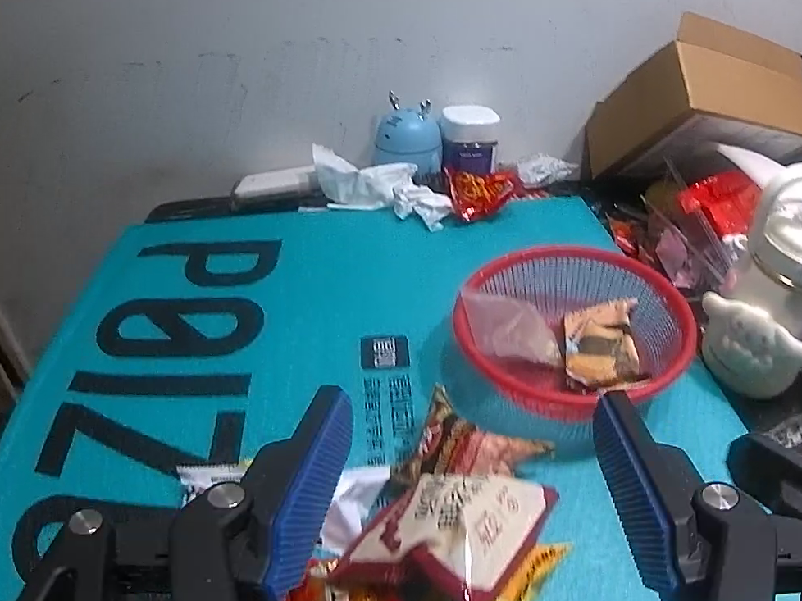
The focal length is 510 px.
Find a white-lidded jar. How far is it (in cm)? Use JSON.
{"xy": [467, 125], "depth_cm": 59.0}
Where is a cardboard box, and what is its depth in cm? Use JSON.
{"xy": [722, 84], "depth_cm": 47.5}
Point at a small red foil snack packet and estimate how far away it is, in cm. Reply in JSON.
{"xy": [462, 532], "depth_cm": 20.2}
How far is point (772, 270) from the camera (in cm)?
32.3
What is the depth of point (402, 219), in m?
0.565
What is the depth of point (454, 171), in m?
0.614
